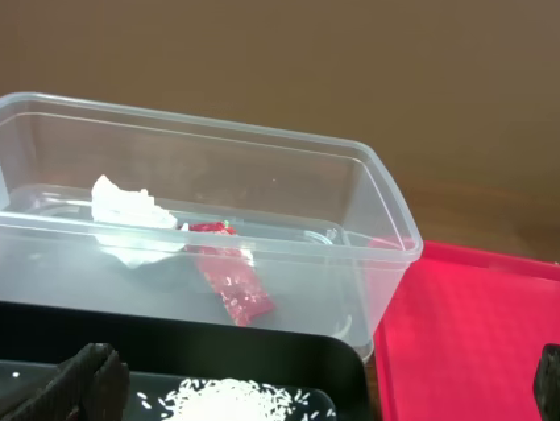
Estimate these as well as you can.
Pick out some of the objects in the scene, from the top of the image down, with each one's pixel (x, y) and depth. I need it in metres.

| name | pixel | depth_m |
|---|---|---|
| crumpled white tissue | [111, 203] | 0.326 |
| red plastic packet | [231, 273] | 0.257 |

